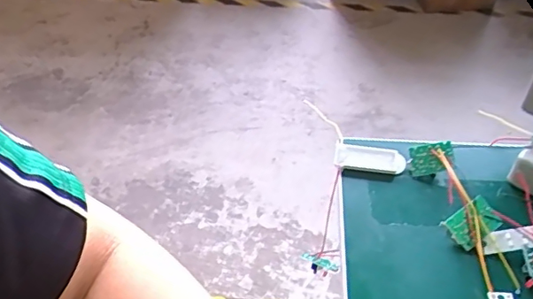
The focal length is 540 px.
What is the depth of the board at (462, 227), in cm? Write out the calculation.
Opposite edges: (452, 239), (492, 208)
Actual size ~ 3.8 cm
Size in pixels = sqrt((492 - 452)**2 + (239 - 208)**2) = 51 px
Depth = focal length * actual size / size in pixels = 540 * 3.8 / 51 = 40.2 cm
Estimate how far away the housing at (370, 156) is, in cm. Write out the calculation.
Opposite edges: (334, 154), (406, 164)
Actual size ~ 6.2 cm
Size in pixels = sqrt((406 - 334)**2 + (164 - 154)**2) = 73 px
Depth = focal length * actual size / size in pixels = 540 * 6.2 / 73 = 45.9 cm
